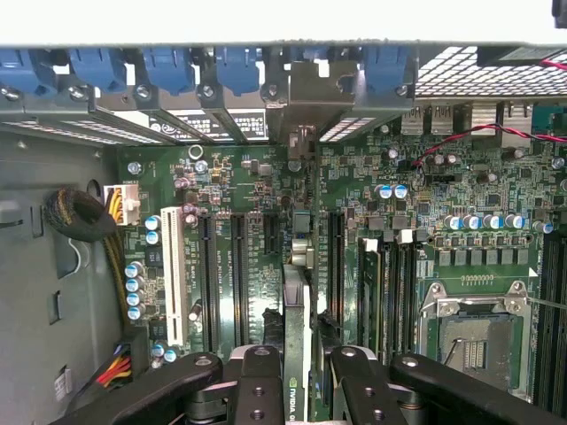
Input: I want the one farther from the camera, the blue rear-slot clips @ (x=239, y=66) or the motherboard @ (x=258, y=239).
Output: motherboard
Input: For this image, determine the depth of the empty CPU socket @ (x=474, y=341). (Unit: inches) Leave out the unit.
Output: 9.2
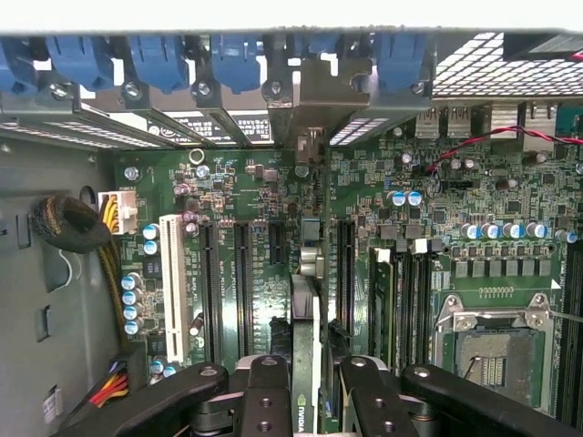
Input: I want the one farther from the camera, the CPU socket @ (x=487, y=350) or the point at (x=80, y=226).
Output: CPU socket @ (x=487, y=350)
Input: For this image, determine the depth of the point at (x=305, y=350). (Unit: inches) Leave out the unit.
Output: 5.6
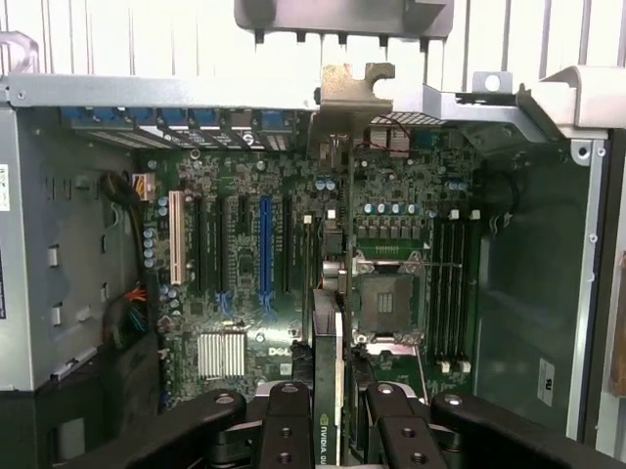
Input: I want the one farther from the camera, the point at (x=236, y=353) or the point at (x=546, y=300).
Output: point at (x=236, y=353)
Input: For this image, determine the depth of the point at (x=172, y=186). (Unit: inches) Leave out the unit.
Output: 14.1
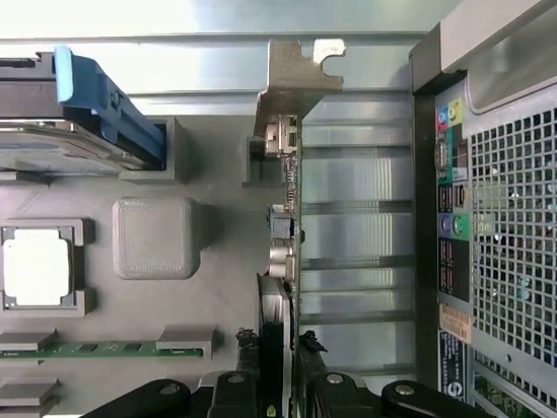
Input: I want the one farther from the camera, the point at (x=484, y=106) or the gpu @ (x=281, y=226).
Output: point at (x=484, y=106)
Input: For this image, determine the depth of the point at (x=100, y=188). (Unit: inches) Leave out the unit.
Output: 10.6
